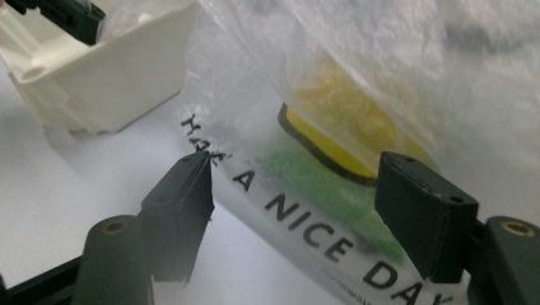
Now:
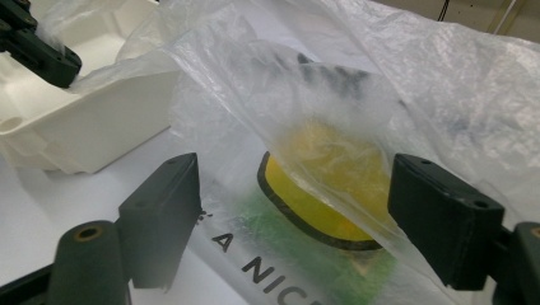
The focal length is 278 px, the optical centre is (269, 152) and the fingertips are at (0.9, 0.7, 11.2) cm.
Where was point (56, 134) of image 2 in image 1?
[78, 85]
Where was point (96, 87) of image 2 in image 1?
[115, 34]
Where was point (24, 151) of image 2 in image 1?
[46, 102]
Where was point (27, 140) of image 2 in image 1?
[48, 90]
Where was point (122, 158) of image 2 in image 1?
[145, 116]
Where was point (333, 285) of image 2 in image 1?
[361, 221]
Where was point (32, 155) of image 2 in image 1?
[54, 108]
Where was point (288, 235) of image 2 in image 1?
[312, 172]
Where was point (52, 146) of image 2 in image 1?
[74, 100]
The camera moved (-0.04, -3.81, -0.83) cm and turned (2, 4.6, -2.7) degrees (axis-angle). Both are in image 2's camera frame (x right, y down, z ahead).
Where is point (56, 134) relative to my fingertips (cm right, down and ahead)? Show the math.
Match in image 1: (78, 85)
Lens distortion: small
Without the rotation = (78, 85) rotated by (-2, -4.6, 2.7) degrees = (48, 82)
Parallax in y = 82 - 134 = -52 px
Pixels from centre = 82 - 152 = -70 px
Depth = (focal length · move down - pixels from centre · move ahead) / parallax = (278 · (-3.81) - (-70) · (-0.83)) / (-52) = (-1059.18 - 58.1) / (-52) = -1117.28 / (-52) = 21.5 cm
Right of the camera ≈ -16.7 cm
Down from the camera ≈ -1.4 cm
Offset = (right, down, depth) - fingertips = (-16.7, -1.4, 21.5) - (0.9, 0.7, 11.2) = (-17.6, -2.1, 10.3) cm
Between the fingers? no
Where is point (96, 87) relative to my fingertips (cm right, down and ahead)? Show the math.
Match in image 1: (115, 34)
Lens distortion: small
Without the rotation = (115, 34) rotated by (-2, -4.6, 2.7) degrees = (93, 32)
Parallax in y = 32 - 87 = -55 px
Pixels from centre = 32 - 152 = -120 px
Depth = (focal length · move down - pixels from centre · move ahead) / parallax = (278 · (-3.81) - (-120) · (-0.83)) / (-55) = (-1059.18 - 99.6) / (-55) = -1158.78 / (-55) = 21.1 cm
Right of the camera ≈ -13.3 cm
Down from the camera ≈ -5.0 cm
Offset = (right, down, depth) - fingertips = (-13.3, -5.0, 21.1) - (0.9, 0.7, 11.2) = (-14.2, -5.7, 9.9) cm
Between the fingers? no
